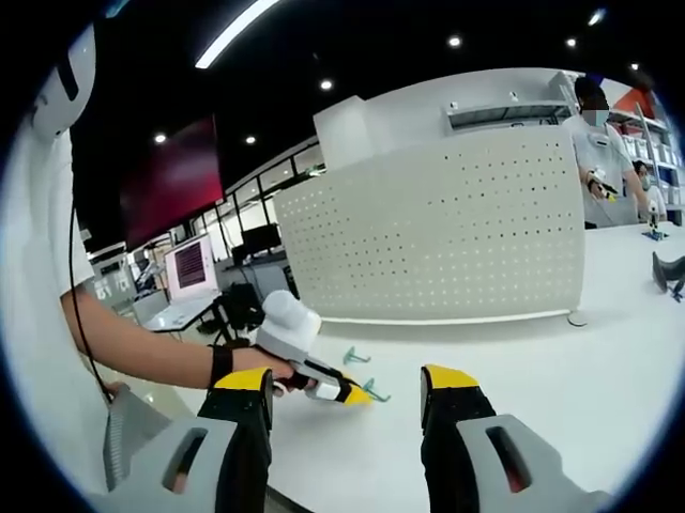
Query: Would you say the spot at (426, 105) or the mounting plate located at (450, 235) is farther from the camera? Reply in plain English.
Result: The farther one is the spot at (426, 105).
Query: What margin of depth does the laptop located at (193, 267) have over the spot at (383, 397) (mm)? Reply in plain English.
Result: Estimated 457mm.
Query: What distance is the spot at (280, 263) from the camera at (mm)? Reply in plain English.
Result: Estimated at 2250mm.
